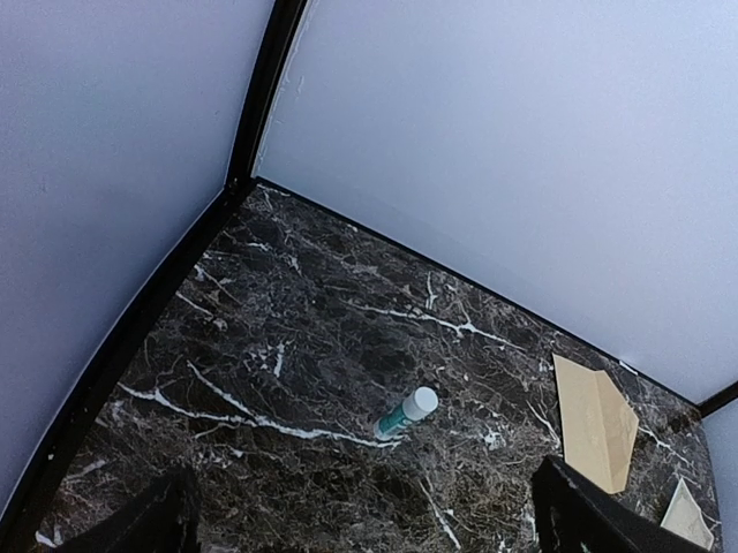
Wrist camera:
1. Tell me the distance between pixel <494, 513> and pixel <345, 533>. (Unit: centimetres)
17.5
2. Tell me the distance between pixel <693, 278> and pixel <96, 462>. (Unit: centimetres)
85.2
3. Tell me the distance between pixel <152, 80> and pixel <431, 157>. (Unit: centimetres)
36.4
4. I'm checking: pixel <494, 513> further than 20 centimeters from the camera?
yes
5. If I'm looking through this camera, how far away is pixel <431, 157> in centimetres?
50.6
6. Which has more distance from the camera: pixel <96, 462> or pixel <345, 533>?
pixel <345, 533>
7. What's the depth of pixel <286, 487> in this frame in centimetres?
31.3
